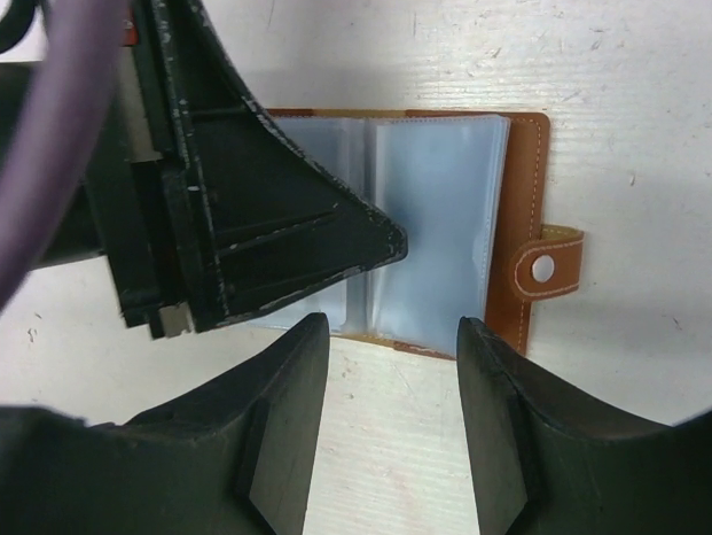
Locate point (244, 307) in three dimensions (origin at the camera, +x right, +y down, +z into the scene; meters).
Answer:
(-0.034, 0.012, 0.161)

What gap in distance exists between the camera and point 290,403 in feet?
0.32

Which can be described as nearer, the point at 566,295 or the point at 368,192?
the point at 566,295

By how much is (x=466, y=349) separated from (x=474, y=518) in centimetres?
14.6

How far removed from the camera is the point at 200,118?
0.15 metres

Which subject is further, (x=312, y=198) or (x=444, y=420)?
(x=444, y=420)

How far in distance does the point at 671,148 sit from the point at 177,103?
0.17 m

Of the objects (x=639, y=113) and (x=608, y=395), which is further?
(x=608, y=395)

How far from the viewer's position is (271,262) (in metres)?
0.17

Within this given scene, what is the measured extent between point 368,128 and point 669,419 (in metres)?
0.17

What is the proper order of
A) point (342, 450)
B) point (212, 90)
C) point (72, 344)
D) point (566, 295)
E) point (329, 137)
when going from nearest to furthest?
point (212, 90)
point (566, 295)
point (329, 137)
point (342, 450)
point (72, 344)

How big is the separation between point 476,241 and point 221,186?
9.6 centimetres

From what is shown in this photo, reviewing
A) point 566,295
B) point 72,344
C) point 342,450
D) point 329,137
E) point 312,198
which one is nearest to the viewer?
point 312,198

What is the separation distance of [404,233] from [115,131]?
10.7cm

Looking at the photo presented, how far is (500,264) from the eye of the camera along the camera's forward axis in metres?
0.20

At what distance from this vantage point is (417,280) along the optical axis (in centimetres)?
21.4

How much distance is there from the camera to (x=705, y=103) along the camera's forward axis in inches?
6.50

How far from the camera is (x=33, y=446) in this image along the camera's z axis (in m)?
0.04

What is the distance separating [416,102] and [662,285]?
0.401 feet

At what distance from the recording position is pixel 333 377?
0.813ft

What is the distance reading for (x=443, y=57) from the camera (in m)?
0.20

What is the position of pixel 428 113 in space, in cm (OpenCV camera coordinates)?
(3.1, -6.4, 20.6)

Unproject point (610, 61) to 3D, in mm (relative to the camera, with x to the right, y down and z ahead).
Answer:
(94, -76, 175)
